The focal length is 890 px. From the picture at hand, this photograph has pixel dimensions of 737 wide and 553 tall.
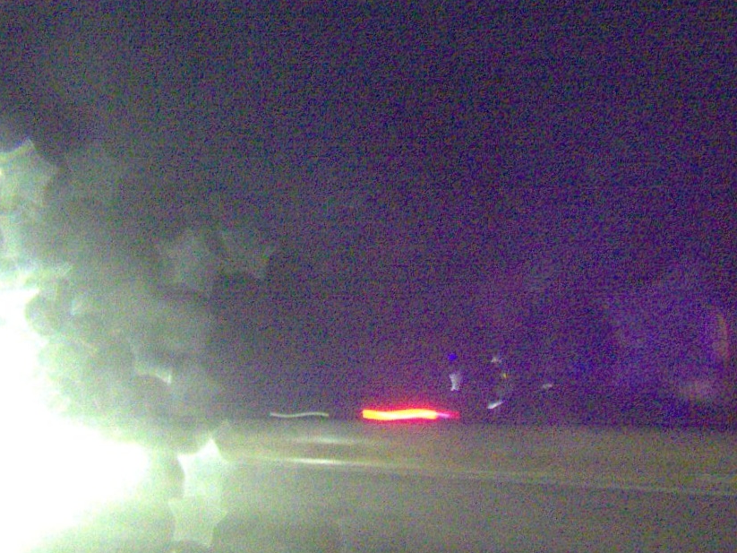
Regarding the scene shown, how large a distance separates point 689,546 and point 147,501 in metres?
6.42

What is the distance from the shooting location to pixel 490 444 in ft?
49.3

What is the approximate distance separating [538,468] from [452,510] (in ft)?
14.4

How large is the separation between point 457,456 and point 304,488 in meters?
3.60

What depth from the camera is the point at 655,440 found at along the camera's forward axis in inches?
537

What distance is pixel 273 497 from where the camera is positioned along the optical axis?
37.4 feet

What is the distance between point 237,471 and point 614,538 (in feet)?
25.9

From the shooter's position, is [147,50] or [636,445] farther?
[636,445]

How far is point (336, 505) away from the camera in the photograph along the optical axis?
1059 cm

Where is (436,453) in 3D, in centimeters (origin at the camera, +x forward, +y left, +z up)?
(1541, -113, -296)

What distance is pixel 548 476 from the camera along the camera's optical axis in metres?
14.2

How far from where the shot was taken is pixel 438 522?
9.52 metres

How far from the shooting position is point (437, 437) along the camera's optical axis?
15505 mm

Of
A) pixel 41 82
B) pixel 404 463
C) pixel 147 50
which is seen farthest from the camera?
pixel 404 463

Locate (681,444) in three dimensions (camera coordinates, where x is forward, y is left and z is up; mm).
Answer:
(13391, -4423, -2363)

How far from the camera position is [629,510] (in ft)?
33.2

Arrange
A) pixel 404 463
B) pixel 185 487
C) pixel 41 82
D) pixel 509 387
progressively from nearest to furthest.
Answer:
pixel 41 82
pixel 185 487
pixel 404 463
pixel 509 387

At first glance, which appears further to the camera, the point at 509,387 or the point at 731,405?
the point at 509,387

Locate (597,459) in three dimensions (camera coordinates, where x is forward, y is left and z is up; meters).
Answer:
(13.96, -3.42, -2.71)

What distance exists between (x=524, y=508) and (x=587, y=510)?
672 mm

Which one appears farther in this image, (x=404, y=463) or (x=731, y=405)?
(x=404, y=463)

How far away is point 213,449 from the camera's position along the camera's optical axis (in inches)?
714

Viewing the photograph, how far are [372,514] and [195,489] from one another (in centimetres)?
331
